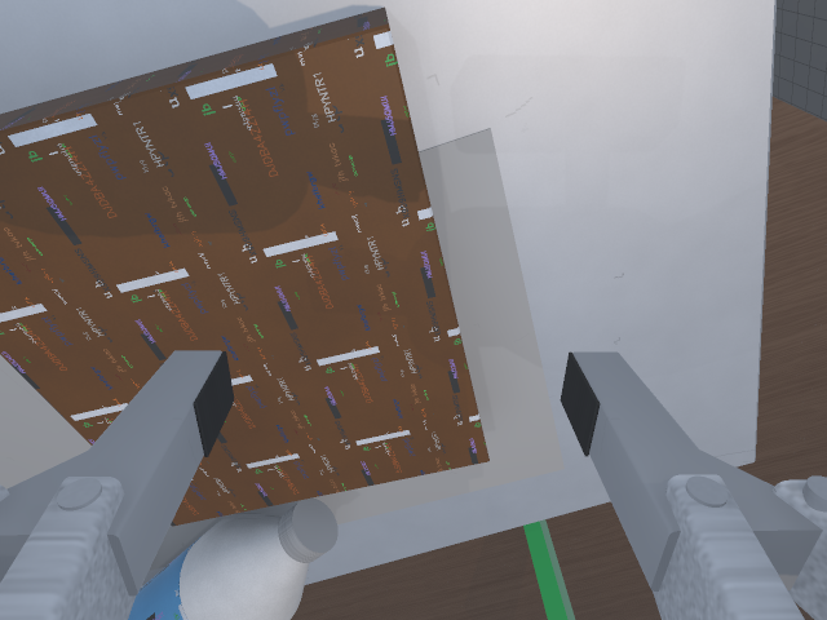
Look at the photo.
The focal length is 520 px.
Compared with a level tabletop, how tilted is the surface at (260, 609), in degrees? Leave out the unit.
29
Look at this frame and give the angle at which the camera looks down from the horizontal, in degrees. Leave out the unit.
52
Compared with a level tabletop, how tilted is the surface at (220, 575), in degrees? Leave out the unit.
65
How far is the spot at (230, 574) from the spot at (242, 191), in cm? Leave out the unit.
21.4
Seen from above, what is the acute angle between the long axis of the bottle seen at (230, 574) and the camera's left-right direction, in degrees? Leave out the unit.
47
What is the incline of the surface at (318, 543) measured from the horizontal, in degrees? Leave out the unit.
90
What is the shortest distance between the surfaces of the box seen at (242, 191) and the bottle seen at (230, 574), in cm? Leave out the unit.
0.5
